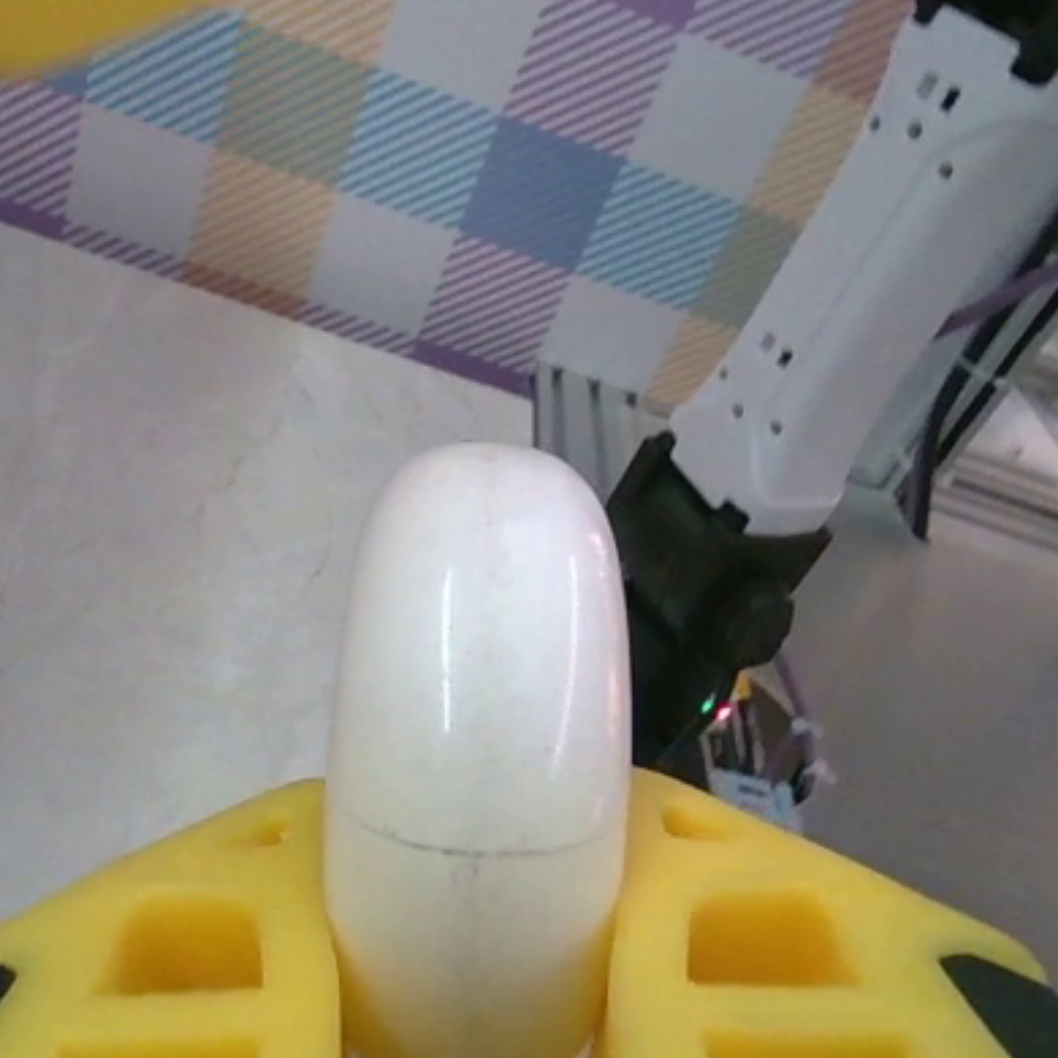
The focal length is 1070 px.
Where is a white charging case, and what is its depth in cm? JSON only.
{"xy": [478, 687], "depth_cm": 6.3}
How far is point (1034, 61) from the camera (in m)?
0.318
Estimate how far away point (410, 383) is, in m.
0.709
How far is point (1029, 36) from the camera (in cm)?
32.1
